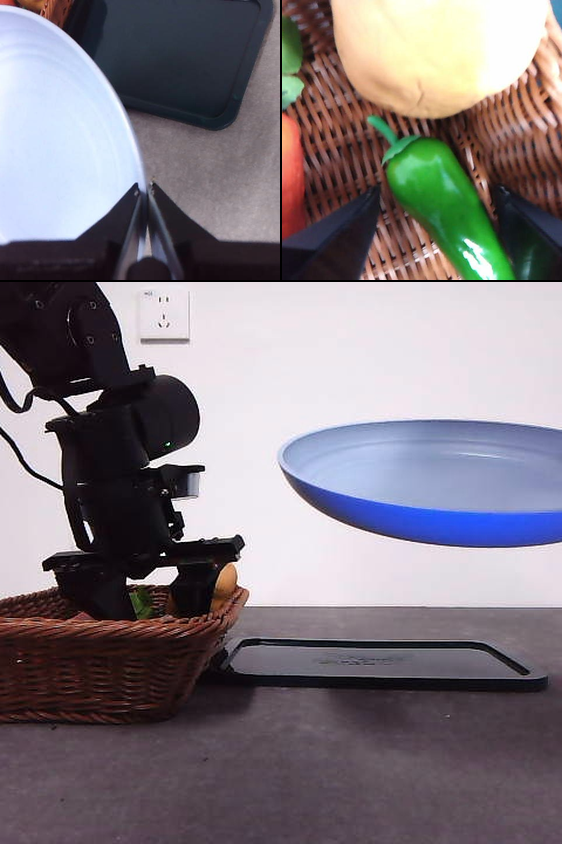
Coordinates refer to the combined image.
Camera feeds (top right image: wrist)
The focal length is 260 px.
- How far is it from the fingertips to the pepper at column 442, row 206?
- Around 1.9 cm
